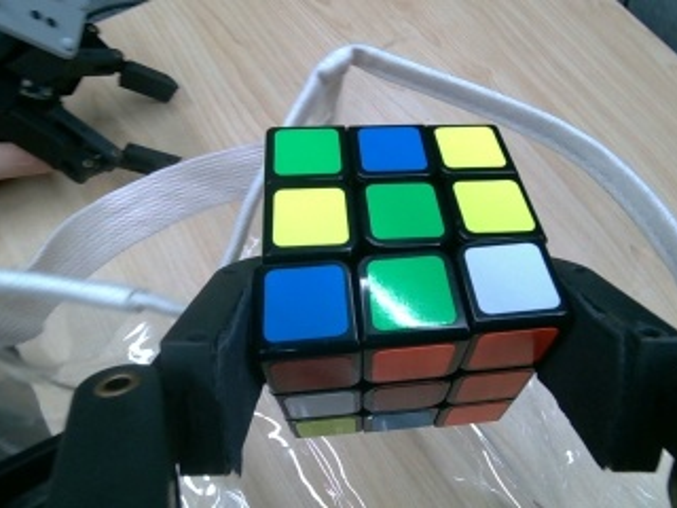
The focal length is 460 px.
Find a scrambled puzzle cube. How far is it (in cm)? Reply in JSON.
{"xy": [411, 314], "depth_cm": 8.1}
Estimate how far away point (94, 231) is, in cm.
18.3
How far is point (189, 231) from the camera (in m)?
0.346
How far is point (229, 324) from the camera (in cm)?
7.1
